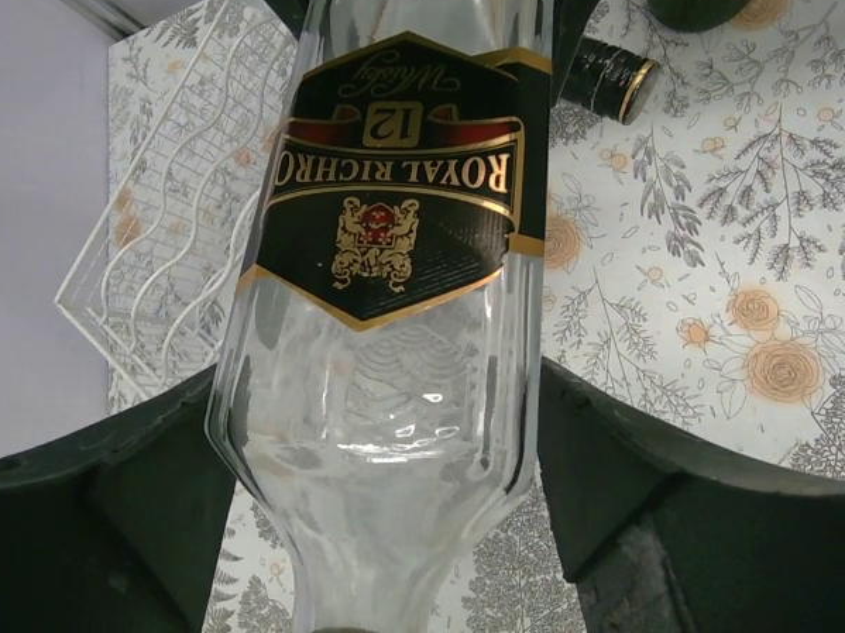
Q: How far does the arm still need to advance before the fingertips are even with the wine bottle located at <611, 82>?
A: Looks like 0.146 metres.
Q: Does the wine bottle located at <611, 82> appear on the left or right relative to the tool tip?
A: That's right.
